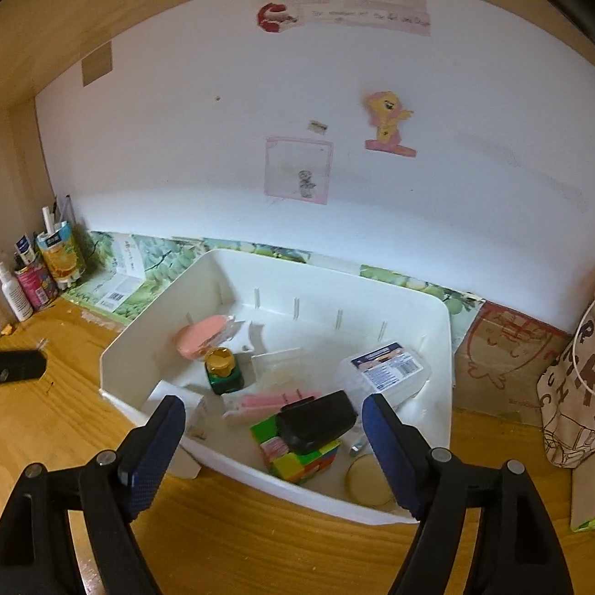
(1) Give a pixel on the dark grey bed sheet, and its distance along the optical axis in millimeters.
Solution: I can't find the dark grey bed sheet in this picture.
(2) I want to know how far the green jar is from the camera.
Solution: About 287 millimetres.
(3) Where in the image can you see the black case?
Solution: (316,419)
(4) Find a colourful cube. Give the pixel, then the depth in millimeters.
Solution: (298,458), 199 millimetres
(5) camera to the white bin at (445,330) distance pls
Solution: It's about 259 millimetres away.
